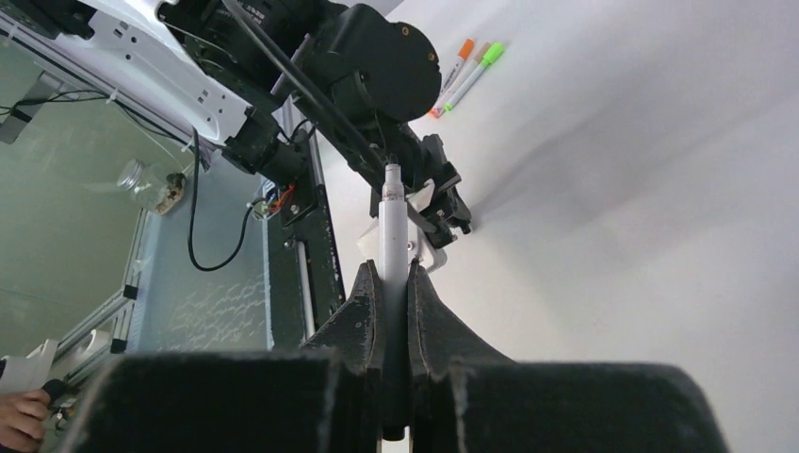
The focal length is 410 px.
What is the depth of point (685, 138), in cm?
34.5
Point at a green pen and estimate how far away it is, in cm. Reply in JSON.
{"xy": [492, 56], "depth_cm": 52.1}
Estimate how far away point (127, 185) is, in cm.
85.8
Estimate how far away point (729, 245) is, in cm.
29.3
